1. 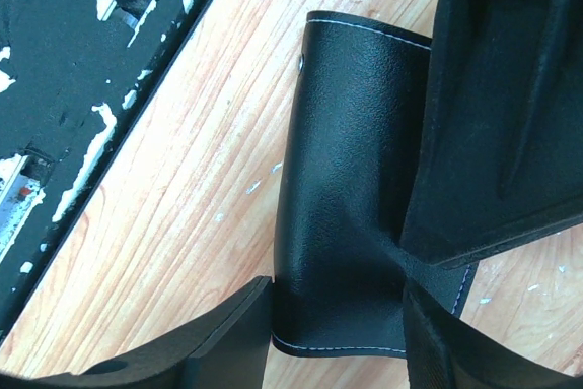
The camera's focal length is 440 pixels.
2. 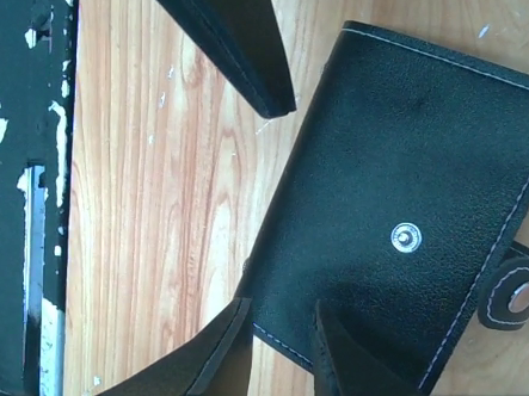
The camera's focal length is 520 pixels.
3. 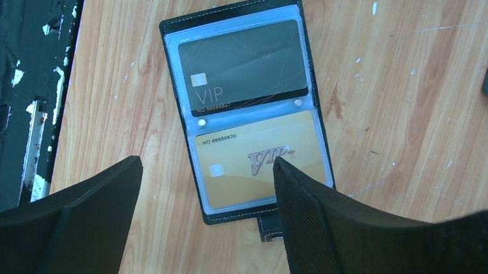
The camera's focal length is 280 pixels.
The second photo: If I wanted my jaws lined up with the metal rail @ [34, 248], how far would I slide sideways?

11.6 centimeters left

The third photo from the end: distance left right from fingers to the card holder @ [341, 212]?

0.3 centimeters right

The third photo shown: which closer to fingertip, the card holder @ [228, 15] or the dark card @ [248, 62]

The dark card

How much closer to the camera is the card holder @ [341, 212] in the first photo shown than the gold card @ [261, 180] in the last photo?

6.6 centimeters

